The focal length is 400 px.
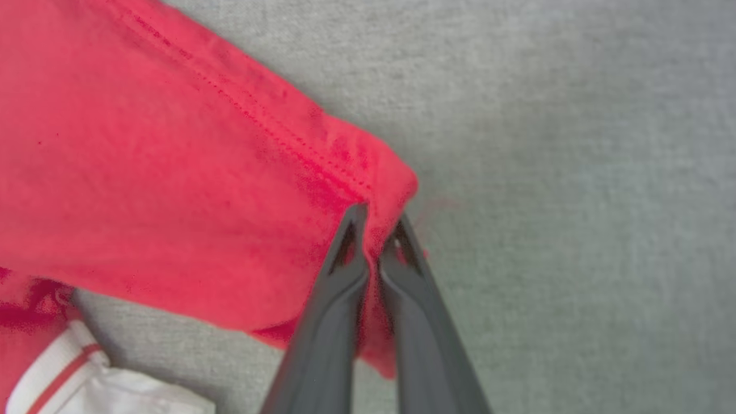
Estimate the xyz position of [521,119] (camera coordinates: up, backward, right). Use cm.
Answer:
(2.8, -12.3, 4.8)

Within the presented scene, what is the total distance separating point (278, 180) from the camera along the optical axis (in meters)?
0.133

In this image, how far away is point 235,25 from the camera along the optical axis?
0.138 m

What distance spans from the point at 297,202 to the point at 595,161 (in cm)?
9.5

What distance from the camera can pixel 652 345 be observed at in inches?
4.75

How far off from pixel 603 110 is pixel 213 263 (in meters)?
0.136

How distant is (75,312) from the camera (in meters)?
0.151

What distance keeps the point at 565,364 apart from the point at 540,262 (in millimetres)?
34

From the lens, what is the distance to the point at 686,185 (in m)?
0.117

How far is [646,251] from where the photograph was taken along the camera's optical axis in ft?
0.391

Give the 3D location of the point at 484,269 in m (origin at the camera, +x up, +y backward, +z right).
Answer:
(-0.020, -0.127, 0.037)

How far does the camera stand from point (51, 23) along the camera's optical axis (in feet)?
0.479

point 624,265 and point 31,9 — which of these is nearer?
point 624,265

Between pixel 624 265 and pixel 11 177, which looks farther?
pixel 11 177

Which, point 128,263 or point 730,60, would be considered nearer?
point 730,60

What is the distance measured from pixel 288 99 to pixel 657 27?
118 millimetres

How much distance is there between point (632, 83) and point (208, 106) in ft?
0.455

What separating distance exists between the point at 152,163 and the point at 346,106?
2.86 inches

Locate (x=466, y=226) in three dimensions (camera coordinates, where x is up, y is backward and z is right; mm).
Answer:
(-6, -127, 32)

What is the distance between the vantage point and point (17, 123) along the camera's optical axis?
0.492 ft

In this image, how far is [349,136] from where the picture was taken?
128 millimetres
